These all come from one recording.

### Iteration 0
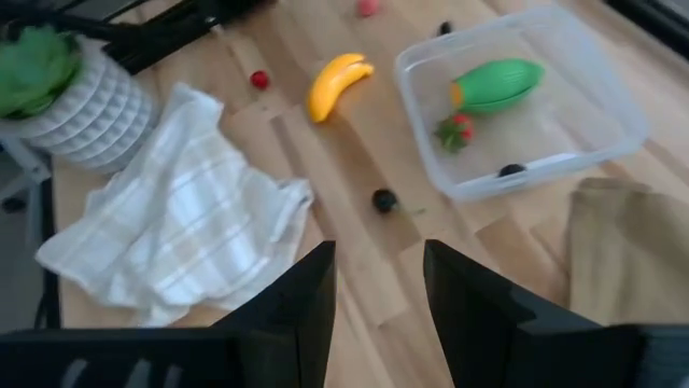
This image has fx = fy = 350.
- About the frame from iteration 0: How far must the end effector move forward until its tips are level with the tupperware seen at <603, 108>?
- 26.1 centimetres
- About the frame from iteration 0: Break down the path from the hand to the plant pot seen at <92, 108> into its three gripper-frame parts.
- 29.3 centimetres to the left, 1.1 centimetres up, 29.0 centimetres forward

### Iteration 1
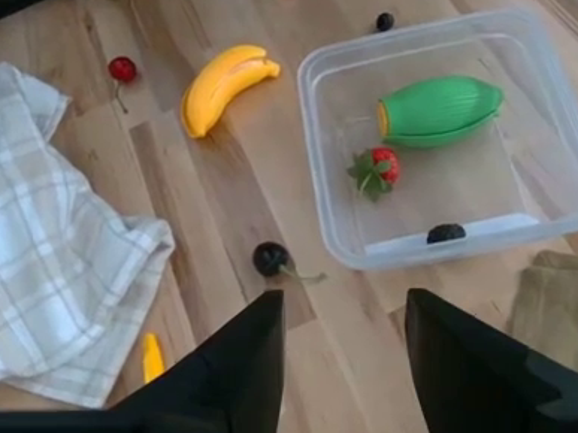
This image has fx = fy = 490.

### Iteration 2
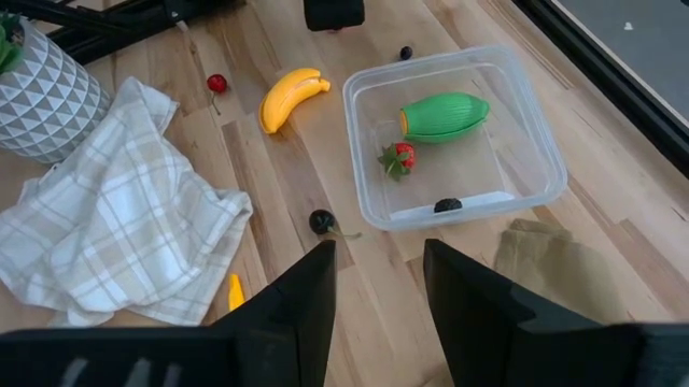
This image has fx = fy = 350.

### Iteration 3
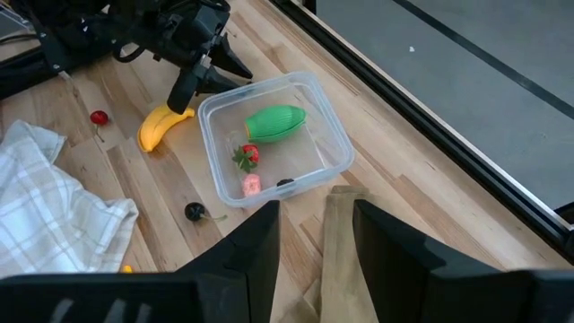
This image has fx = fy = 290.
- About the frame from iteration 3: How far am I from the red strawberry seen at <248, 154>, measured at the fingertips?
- 29.6 centimetres
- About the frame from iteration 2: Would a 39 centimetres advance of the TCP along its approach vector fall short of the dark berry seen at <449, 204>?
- Nope
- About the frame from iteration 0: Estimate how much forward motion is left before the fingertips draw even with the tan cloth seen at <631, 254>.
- 15.7 centimetres
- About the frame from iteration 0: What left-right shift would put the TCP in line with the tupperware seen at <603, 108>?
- 24.3 centimetres to the right
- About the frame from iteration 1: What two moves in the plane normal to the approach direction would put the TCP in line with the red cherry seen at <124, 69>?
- 17.7 centimetres to the left, 3.5 centimetres up
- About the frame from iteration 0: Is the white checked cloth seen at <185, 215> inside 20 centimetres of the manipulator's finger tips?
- Nope
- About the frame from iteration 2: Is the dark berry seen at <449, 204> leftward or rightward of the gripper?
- Right
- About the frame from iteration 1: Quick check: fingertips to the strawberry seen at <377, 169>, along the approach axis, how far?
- 23.8 centimetres
